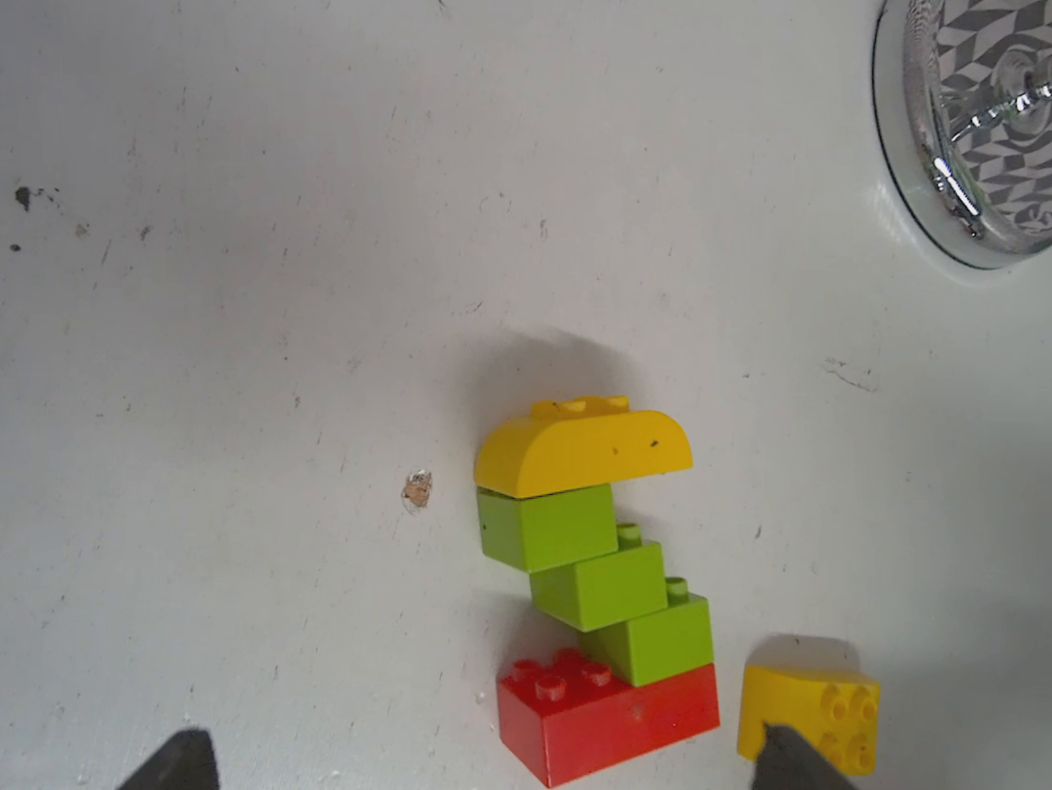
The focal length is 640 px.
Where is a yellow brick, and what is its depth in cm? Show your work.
Location: (825, 706)
Edges: (741, 715), (876, 725)
Span in pixels = sqrt((876 - 741)^2 + (725 - 715)^2) = 135 px
Physical span ≈ 5.3 cm
Depth = focal length * physical span / span in pixels = 640 * 5.3 / 135 = 25.1 cm
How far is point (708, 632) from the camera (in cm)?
20.7
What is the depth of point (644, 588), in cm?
20.0
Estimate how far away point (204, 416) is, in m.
0.185
